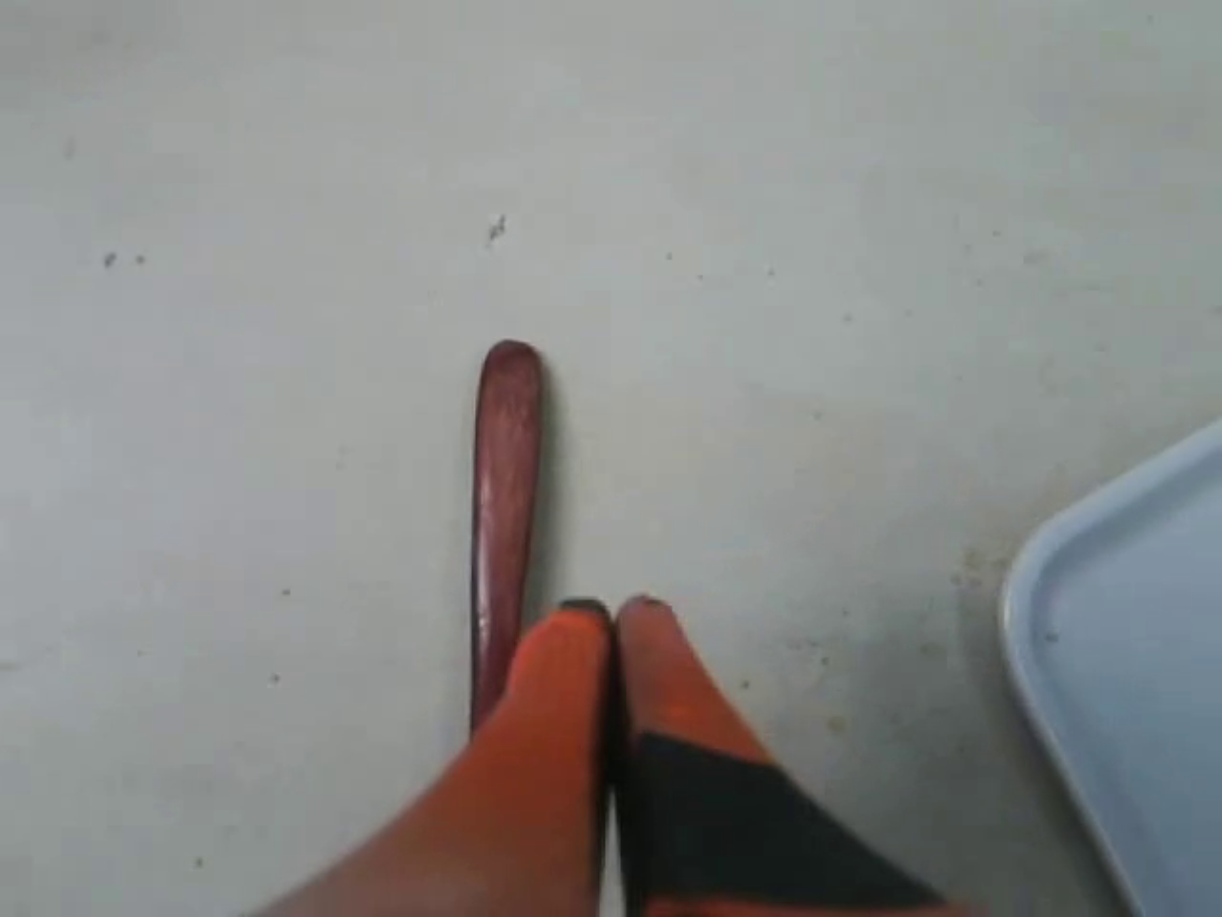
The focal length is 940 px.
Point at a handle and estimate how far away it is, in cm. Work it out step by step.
Location: (510, 381)
Endpoints: (475, 534), (530, 537)
Size in the image = sqrt((530 - 475)^2 + (537 - 534)^2) = 55 px
Actual size: about 1.2 cm
Distance from the camera = focal length * actual size / size in the image = 940 * 1.2 / 55 = 20.5 cm
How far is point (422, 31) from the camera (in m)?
0.225
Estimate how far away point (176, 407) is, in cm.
20.2
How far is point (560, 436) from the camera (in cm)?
21.6
